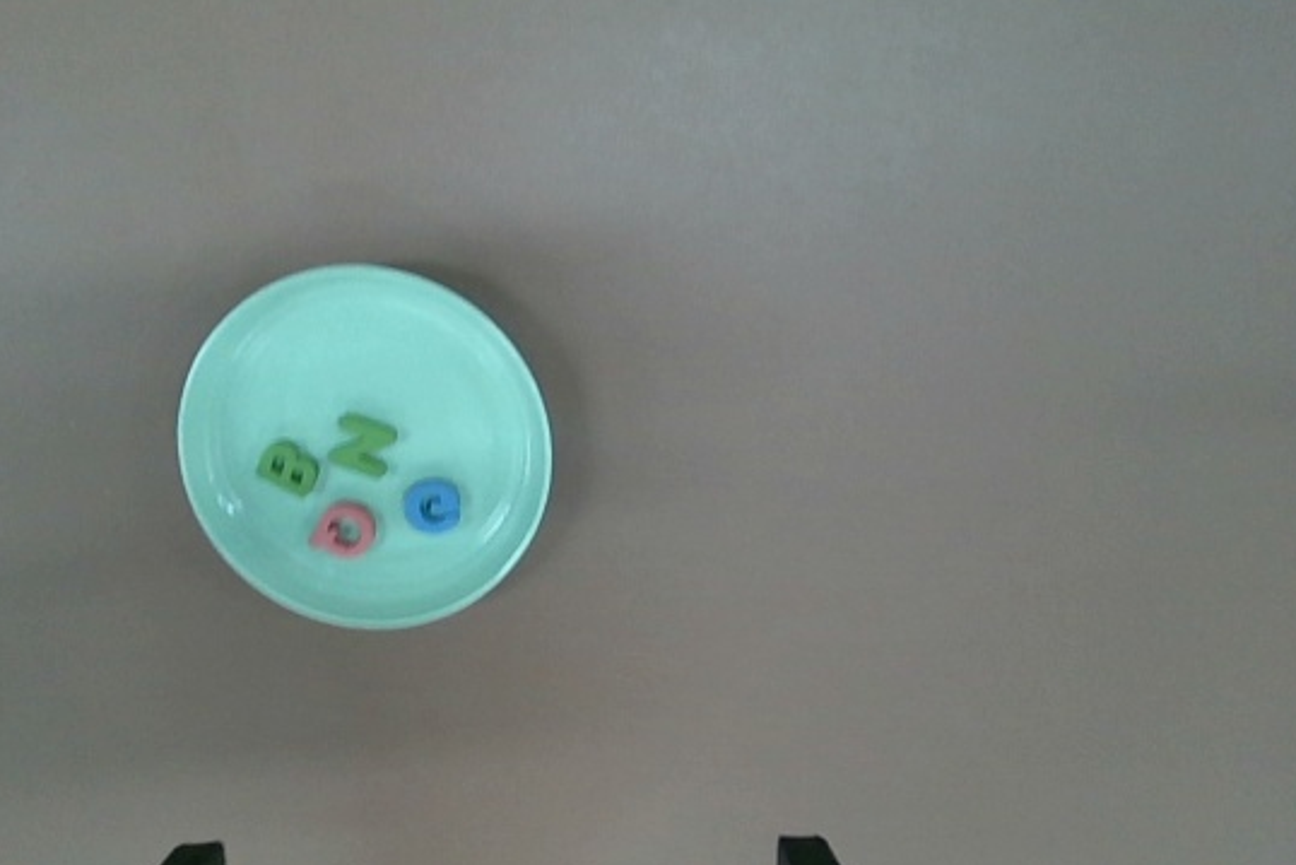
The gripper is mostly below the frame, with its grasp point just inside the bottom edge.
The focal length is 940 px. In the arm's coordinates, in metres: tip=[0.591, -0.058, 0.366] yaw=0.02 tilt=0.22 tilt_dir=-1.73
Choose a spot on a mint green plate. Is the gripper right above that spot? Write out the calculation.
Mint green plate: pixel (336, 343)
Spot straight below the gripper: (562, 410)
Offset right in the image ~ -0.119 m
Offset up in the image ~ 0.038 m
Image right, in the arm's axes = (cos(yaw), sin(yaw)) = (cos(0.02), sin(0.02)) = (1.000, 0.020)
Image up, in the arm's axes = (-sin(yaw), cos(yaw)) = (-0.020, 1.000)
Move = offset right * image right + offset up * image up = -0.119 * (1.000, 0.020) + 0.038 * (-0.020, 1.000) = (-0.120, 0.036) m
Goal = tip + move = (0.591, -0.058) + (-0.120, 0.036) = (0.471, -0.022) m
Distance to move = sqrt((-0.120)**2 + 0.036**2) = 0.125 m
Lined up (within 0.02 m)? 0.125 >= 0.02, so no
